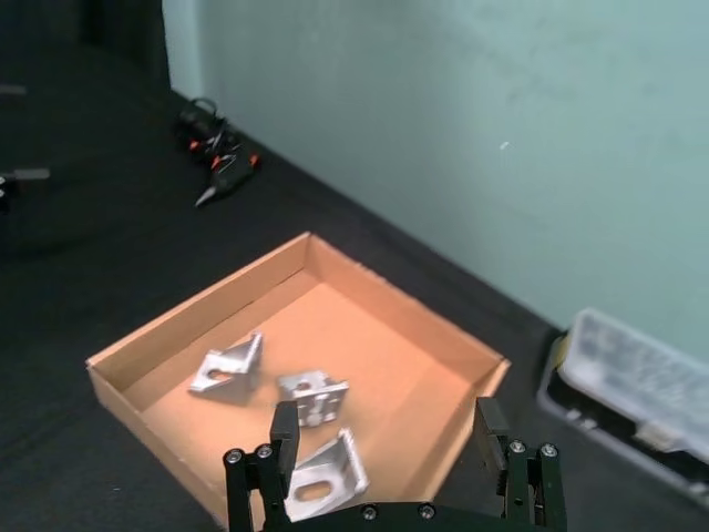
### Length of the straight line joining the spot at x=412, y=196 and the spot at x=586, y=389, in cm? Round it.
54 centimetres

### I'd like the distance from the camera to the spot at x=391, y=507. Use cm. Round it.
10 centimetres

### 27 centimetres — is the spot at x=455, y=19 closer than that to the camera? True or false?
False

### Is the spot at x=147, y=133 farther from the camera than the spot at x=412, y=196? True or false?
False

### Estimate the camera's range to the spot at x=180, y=37. Use cm. Round it.
96 centimetres

### How far is the spot at x=586, y=389 from where the picture was taken, in cm? Round it.
32 centimetres

### Could you estimate how far the spot at x=189, y=151 is from the camera, in cm? Round it.
52 centimetres

